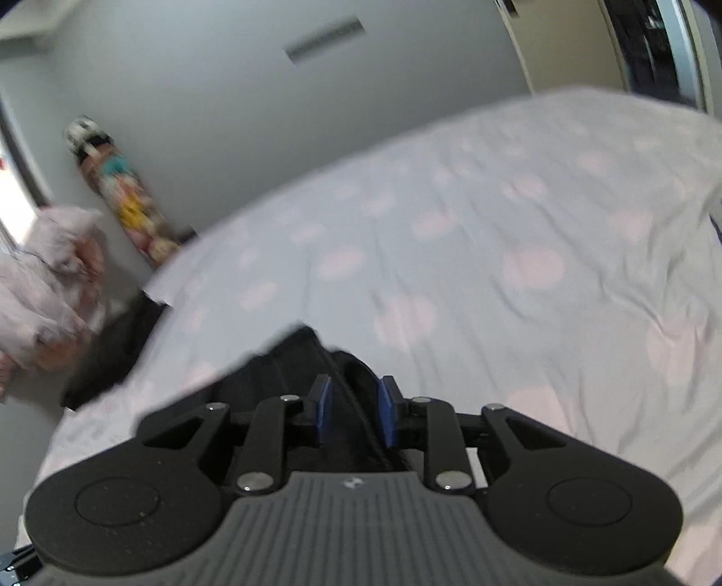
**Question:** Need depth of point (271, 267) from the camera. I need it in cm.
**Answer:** 61.6

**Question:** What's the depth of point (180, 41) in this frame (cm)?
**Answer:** 128.8

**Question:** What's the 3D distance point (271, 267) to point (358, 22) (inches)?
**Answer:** 60.9

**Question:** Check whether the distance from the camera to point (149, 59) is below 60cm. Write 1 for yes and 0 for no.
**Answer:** 0

